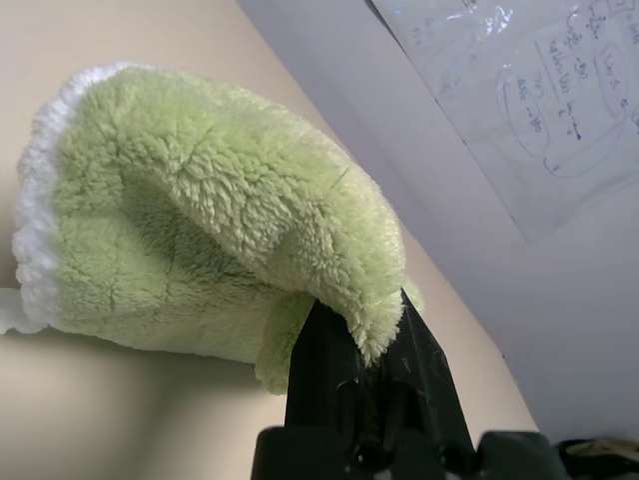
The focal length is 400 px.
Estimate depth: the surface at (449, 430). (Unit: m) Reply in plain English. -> In camera coordinates, the surface at (449, 430) has a depth of 0.070 meters.
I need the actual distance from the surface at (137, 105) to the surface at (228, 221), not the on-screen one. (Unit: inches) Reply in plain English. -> Measured in 3D, the distance from the surface at (137, 105) to the surface at (228, 221) is 1.2 inches.
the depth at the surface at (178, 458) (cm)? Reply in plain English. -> The surface at (178, 458) has a depth from the camera of 16.4 centimeters.
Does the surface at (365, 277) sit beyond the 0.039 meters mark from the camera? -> yes
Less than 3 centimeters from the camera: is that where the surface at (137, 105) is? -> no
